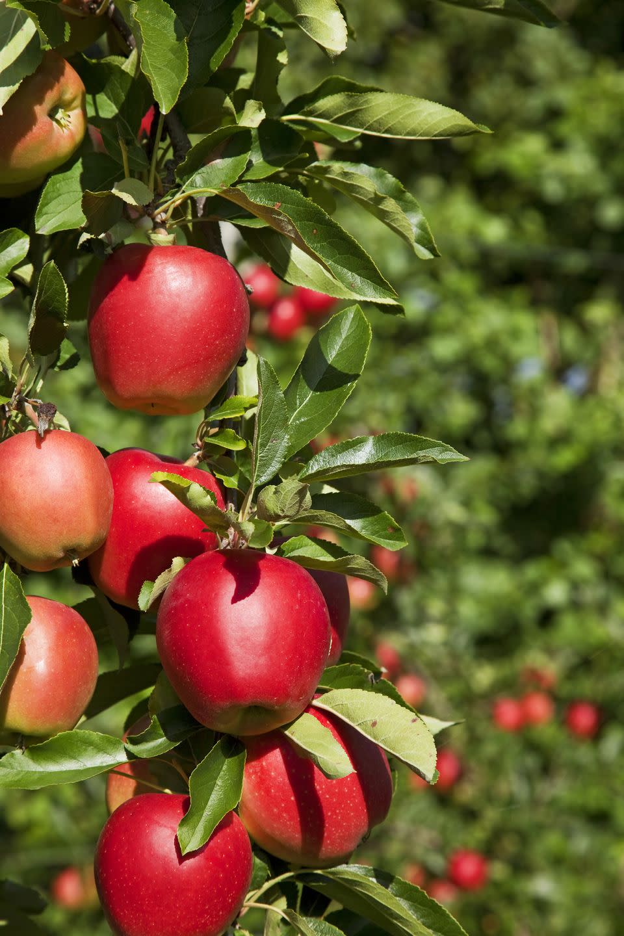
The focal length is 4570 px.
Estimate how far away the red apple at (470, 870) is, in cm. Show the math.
Opposite edges: (446, 870), (488, 870)
True span ≈ 4.1 cm
Span in the image = 488 − 446 = 42 px
Depth = focal length × true span ÷ span in the image = 4570 × 4.1 ÷ 42 = 446.1 cm
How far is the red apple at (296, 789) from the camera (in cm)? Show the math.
Opposite edges: (315, 708), (315, 868)
True span ≈ 7.1 cm
Span in the image = 868 − 708 = 160 px
Depth = focal length × true span ÷ span in the image = 4570 × 7.1 ÷ 160 = 202.8 cm
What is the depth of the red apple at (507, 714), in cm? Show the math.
Opposite edges: (509, 697), (509, 731)
True span ≈ 3.9 cm
Span in the image = 731 − 697 = 34 px
Depth = focal length × true span ÷ span in the image = 4570 × 3.9 ÷ 34 = 524.2 cm
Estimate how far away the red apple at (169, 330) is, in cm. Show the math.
Opposite edges: (171, 245), (171, 416)
True span ≈ 7.6 cm
Span in the image = 416 − 245 = 171 px
Depth = focal length × true span ÷ span in the image = 4570 × 7.6 ÷ 171 = 203.1 cm
